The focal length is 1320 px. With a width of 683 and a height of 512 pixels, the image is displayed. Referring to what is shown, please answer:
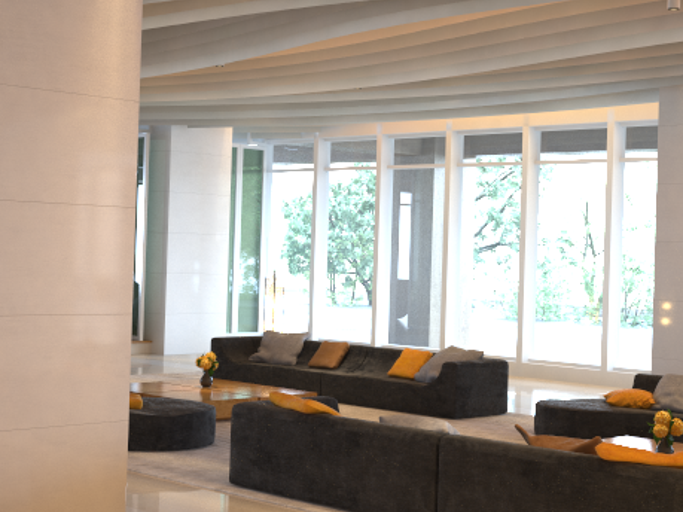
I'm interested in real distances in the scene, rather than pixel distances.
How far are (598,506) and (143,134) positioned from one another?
14197 millimetres

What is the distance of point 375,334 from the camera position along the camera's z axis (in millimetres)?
20411

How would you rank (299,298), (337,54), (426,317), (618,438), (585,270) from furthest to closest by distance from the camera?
(299,298)
(426,317)
(585,270)
(337,54)
(618,438)

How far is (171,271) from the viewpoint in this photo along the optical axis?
20.2m

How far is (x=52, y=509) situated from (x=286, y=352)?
27.2 feet

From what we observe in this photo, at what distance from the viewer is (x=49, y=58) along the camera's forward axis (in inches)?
286

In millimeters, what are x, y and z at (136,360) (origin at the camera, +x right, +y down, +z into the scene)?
(-2958, 1509, 18930)

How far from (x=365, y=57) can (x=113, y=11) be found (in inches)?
268

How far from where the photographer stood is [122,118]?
25.1ft

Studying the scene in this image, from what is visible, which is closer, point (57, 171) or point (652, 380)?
point (57, 171)

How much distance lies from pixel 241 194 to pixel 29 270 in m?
14.6

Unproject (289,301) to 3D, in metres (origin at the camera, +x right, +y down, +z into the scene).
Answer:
(-0.88, 0.76, 22.05)

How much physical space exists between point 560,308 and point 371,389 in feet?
17.0

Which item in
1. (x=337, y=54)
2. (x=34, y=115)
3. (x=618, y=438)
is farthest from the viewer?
(x=337, y=54)

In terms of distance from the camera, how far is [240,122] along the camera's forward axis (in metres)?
19.5

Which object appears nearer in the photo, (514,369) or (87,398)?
(87,398)

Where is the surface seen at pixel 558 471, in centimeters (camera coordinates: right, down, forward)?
(118, 117, 726)

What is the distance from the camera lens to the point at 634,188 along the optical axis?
57.7 feet

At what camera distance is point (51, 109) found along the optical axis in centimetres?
728

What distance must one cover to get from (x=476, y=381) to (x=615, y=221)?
505 cm

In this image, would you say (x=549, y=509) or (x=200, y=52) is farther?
(x=200, y=52)

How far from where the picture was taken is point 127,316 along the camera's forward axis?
25.3ft

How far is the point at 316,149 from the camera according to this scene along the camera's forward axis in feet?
70.1
